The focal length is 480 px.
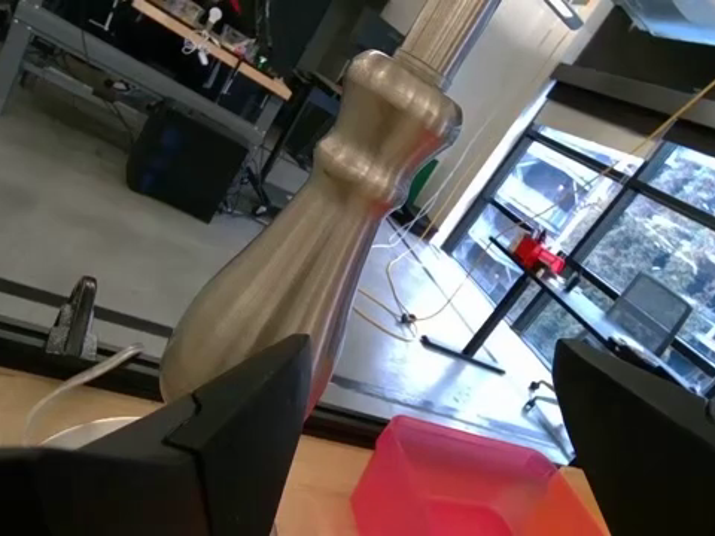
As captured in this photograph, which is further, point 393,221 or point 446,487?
point 393,221

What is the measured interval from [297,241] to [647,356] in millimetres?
2237

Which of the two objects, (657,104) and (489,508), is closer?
(489,508)

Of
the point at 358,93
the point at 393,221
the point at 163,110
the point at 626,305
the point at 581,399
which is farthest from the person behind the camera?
the point at 393,221

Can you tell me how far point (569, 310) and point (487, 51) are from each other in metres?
3.132

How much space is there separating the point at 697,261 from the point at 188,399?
409.1cm

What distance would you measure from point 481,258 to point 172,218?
3.196 meters

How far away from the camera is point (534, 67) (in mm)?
4628

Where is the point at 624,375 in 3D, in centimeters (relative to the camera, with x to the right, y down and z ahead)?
(4.7, 1.9, 8.1)

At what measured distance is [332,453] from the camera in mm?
370

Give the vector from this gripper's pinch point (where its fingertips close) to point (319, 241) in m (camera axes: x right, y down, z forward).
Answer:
(-0.029, -0.029, 0.052)

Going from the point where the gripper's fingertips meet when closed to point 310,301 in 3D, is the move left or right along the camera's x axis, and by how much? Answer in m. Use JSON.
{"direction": "left", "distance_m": 0.032}

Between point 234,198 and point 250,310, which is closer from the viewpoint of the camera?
point 250,310

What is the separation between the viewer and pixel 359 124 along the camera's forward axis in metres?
0.147

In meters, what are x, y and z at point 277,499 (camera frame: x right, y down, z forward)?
(-0.015, 0.043, 0.089)

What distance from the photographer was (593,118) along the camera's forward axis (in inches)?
171.82

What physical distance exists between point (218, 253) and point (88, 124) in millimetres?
1224

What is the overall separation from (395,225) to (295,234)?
491.4 centimetres

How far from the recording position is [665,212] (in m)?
3.618

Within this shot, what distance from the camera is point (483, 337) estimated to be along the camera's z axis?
121.62 inches

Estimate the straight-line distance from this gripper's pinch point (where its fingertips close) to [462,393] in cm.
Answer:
270.5

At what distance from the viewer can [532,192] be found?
185.78 inches

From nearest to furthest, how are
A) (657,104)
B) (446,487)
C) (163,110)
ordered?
(446,487), (163,110), (657,104)

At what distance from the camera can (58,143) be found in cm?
249.3

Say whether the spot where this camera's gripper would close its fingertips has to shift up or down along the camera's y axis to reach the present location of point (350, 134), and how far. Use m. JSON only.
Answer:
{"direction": "up", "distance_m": 0.061}

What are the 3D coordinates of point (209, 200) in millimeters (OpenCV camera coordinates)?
(-787, -362, 2626)

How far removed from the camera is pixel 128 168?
100.65 inches
